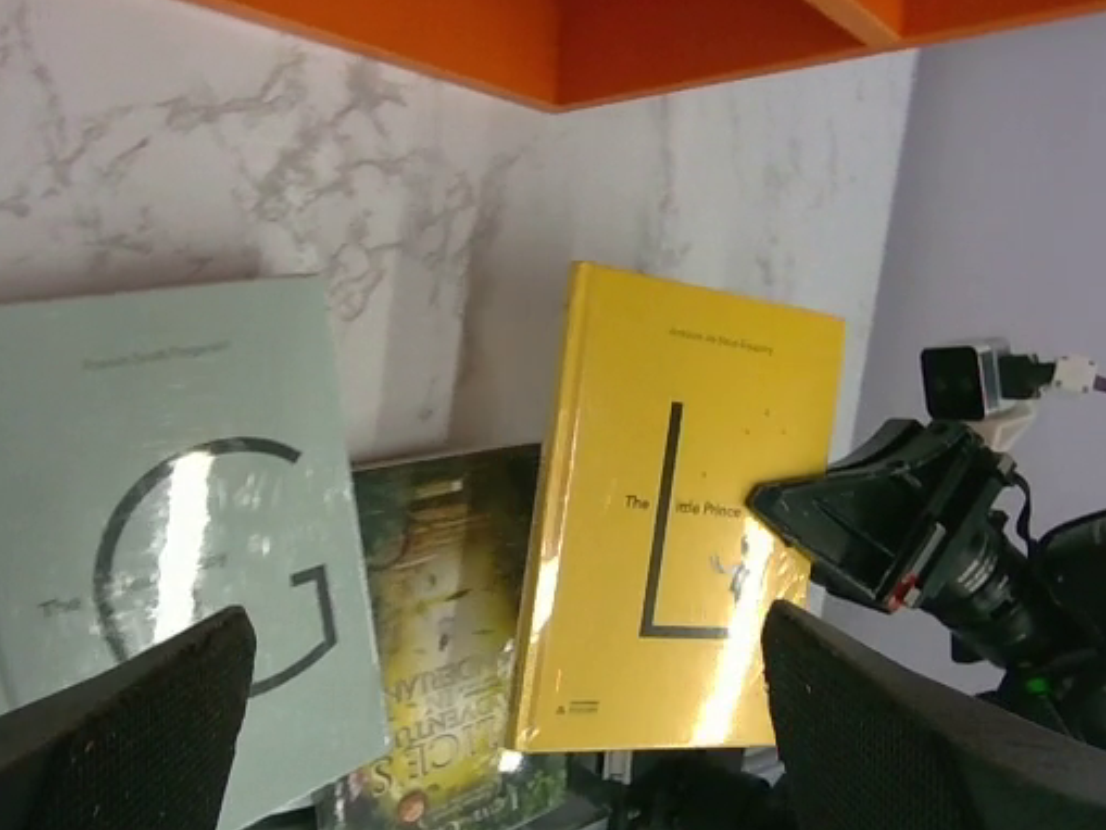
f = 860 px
1. Seen from the camera, which direction should I sweep my arm to get from the light blue book at (122, 463) over to the yellow book at (698, 392): right or left?
Right.
2. To slide the light blue book at (122, 463) away from the yellow book at (698, 392), which way should I push it, left or right, from the camera's view?
Left.
